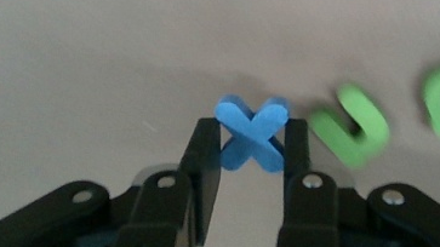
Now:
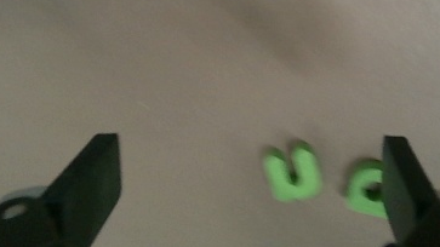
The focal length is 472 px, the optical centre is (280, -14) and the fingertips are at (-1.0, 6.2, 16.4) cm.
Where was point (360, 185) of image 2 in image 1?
[439, 103]
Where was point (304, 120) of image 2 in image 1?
[335, 55]
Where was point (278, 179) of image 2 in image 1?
[338, 142]
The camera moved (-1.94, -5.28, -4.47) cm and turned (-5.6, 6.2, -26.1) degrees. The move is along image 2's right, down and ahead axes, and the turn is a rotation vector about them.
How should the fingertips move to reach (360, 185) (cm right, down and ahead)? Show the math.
In image 1: (439, 103)
Lens distortion: small
With the camera's turn undone = (439, 103) rotated by (5.6, -6.2, 26.1) degrees = (329, 98)
Parallax in y = 98 - 185 = -87 px
Pixels from centre = 98 - (-14) = 112 px
Depth = (focal length × move down - pixels from centre × move ahead) / parallax = (472 × (-5.28) - 112 × (-4.47)) / (-87) = (-2492.16 - (-500.64)) / (-87) = -1991.52 / (-87) = 22.9 cm
Right of the camera = (x - centre x) × depth / focal length = (360 - 280) × 22.9 / 472 = 3.9 cm
Down from the camera = (y - centre y) × depth / focal length = (185 - (-14)) × 22.9 / 472 = 9.7 cm
From the fingertips = (right, down, depth) - fingertips = (3.9, 9.7, 22.9) - (-1.0, 6.2, 16.4) = (4.9, 3.5, 6.5) cm
Between the fingers? no
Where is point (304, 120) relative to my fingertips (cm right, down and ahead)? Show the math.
In image 1: (335, 55)
Lens distortion: small
With the camera's turn undone = (335, 55) rotated by (5.6, -6.2, 26.1) degrees = (260, 15)
Parallax in y = 15 - 120 = -105 px
Pixels from centre = 15 - (-14) = 29 px
Depth = (focal length × move down - pixels from centre × move ahead) / parallax = (472 × (-5.28) - 29 × (-4.47)) / (-105) = (-2492.16 - (-129.63)) / (-105) = -2362.53 / (-105) = 22.5 cm
Right of the camera = (x - centre x) × depth / focal length = (304 - 280) × 22.5 / 472 = 1.1 cm
Down from the camera = (y - centre y) × depth / focal length = (120 - (-14)) × 22.5 / 472 = 6.4 cm
From the fingertips = (right, down, depth) - fingertips = (1.1, 6.4, 22.5) - (-1.0, 6.2, 16.4) = (2.1, 0.2, 6.1) cm
Between the fingers? no
